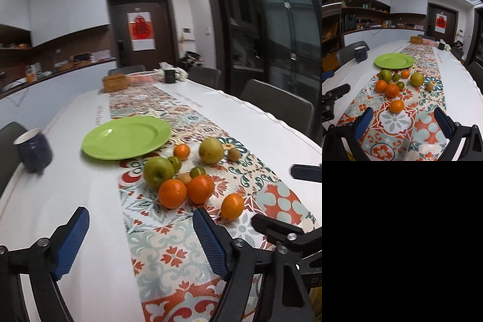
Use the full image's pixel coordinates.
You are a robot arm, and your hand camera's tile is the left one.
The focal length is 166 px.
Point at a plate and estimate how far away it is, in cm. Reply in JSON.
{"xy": [126, 138], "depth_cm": 41.1}
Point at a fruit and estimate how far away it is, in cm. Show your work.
Pixel: (173, 194)
Endpoints: (163, 206), (181, 181)
Size in pixels = √((181 − 163)² + (206 − 181)²) = 31 px
True size ≈ 4.2 cm
Depth = focal length × true size / size in pixels = 166 × 4.2 / 31 = 22.5 cm
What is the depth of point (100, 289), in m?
0.146
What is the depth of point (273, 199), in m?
0.202
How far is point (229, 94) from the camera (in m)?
1.845
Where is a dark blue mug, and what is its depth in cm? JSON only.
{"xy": [34, 149], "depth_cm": 31.2}
